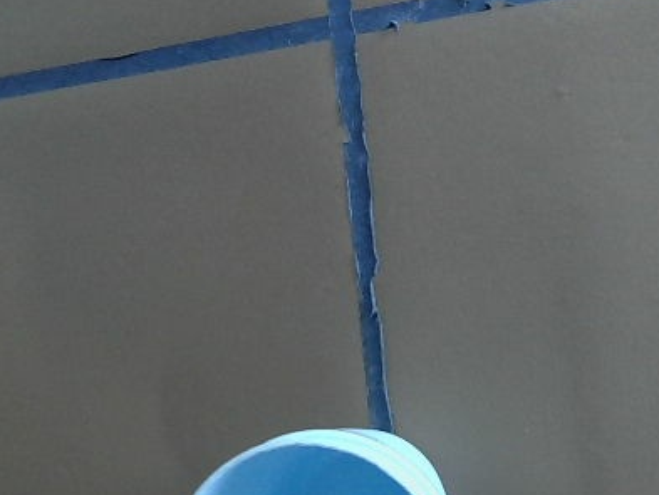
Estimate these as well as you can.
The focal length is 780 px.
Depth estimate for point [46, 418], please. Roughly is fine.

It's 13 in away.

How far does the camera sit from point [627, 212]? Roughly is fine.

Maybe 11 in.

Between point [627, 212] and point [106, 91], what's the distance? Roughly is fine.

~9 in

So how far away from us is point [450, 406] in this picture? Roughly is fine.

11 in or so.

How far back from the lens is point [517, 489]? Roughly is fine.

Around 11 in.

